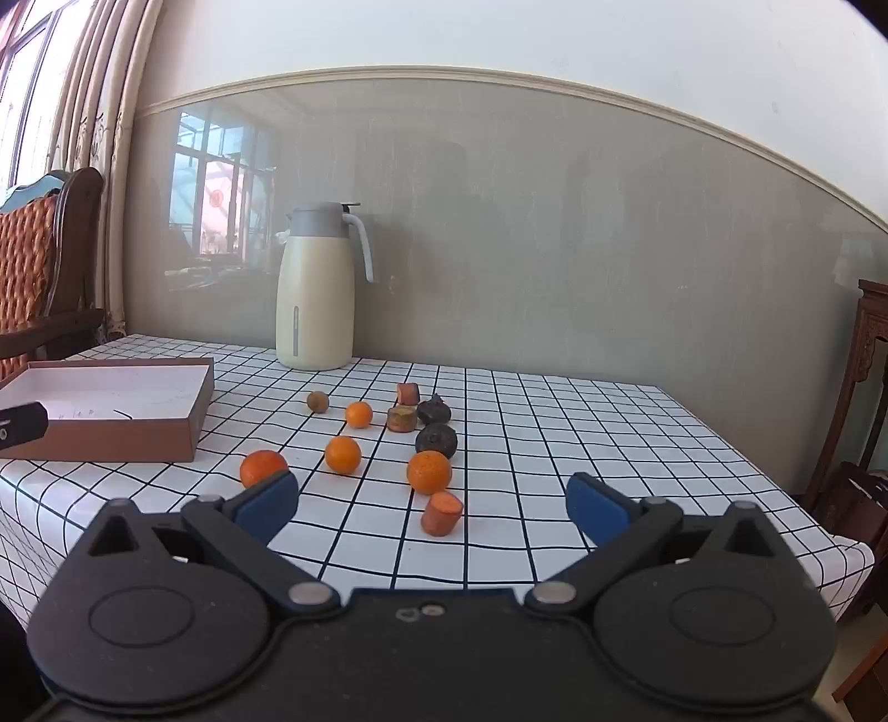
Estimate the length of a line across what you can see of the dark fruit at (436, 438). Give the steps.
Actual span ~ 4.1 cm
Edges: (417, 435), (457, 443)
Apparent span = sqrt((457 - 417)**2 + (443 - 435)**2) = 41 px
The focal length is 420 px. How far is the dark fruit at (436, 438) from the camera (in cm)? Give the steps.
Distance = focal length * actual span / apparent span = 420 * 4.1 / 41 = 42.0 cm
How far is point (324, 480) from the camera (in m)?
0.357
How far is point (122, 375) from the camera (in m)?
0.467
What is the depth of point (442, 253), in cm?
72.4
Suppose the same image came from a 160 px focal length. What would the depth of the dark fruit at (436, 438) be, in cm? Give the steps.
Distance = focal length * actual span / apparent span = 160 * 4.1 / 41 = 16.0 cm
